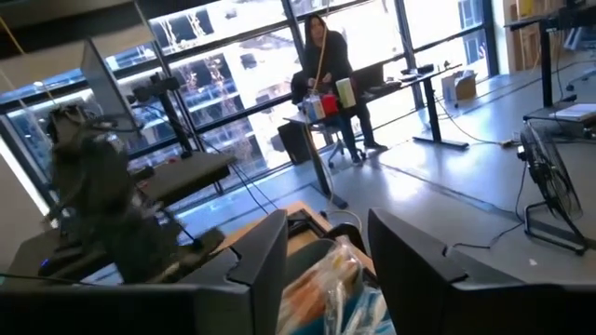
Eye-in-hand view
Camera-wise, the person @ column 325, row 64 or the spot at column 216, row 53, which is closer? The person @ column 325, row 64 is in front.
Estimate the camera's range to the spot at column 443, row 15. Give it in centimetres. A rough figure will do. 444 centimetres.
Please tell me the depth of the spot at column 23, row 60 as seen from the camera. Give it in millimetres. Its depth is about 2627 millimetres.
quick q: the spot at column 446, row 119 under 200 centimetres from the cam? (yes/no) No.
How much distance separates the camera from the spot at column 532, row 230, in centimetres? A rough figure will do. It's 165 centimetres away.
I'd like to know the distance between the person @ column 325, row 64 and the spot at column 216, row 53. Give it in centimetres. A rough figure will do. Somewhere around 147 centimetres.
